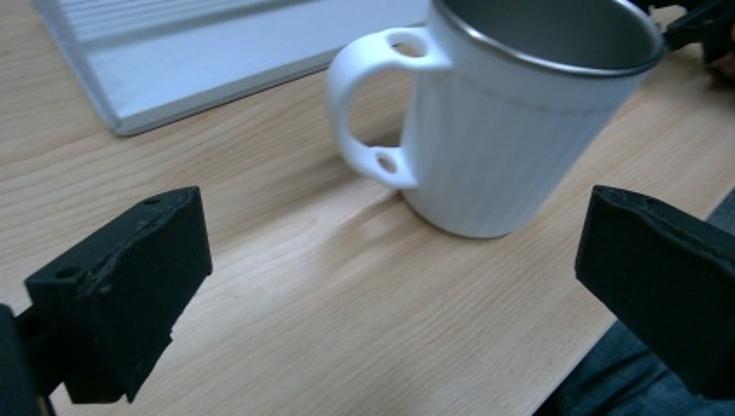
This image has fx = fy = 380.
Input: Find the matt wooden table. Give the pixel, then the depth in millimetres. Not visible? Then just say "unknown".
Output: x=286, y=286, 177 mm
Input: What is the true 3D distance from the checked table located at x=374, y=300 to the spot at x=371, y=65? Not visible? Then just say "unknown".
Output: unknown
